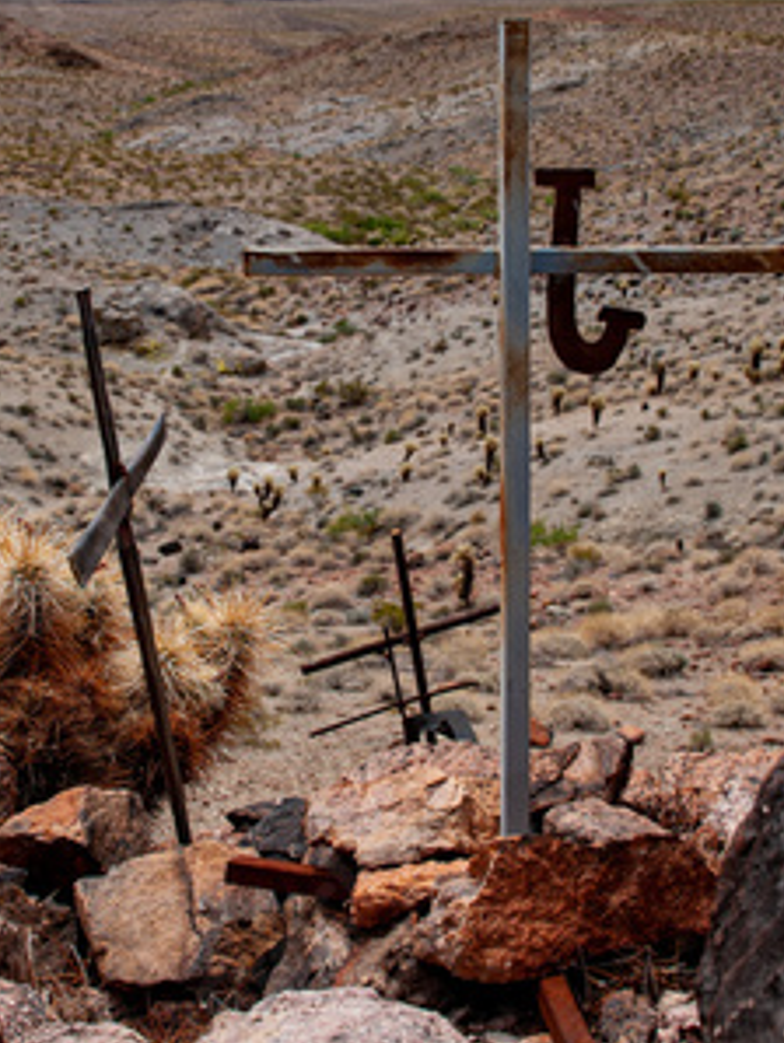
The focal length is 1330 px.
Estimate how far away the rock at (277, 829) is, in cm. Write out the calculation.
Edge pixels: (292, 796), (292, 860)
Actual size ≈ 31.7 cm
Size in the image = 860 - 796 = 64 px
Distance from the camera = focal length * actual size / size in the image = 1330 * 31.7 / 64 = 658.8 cm
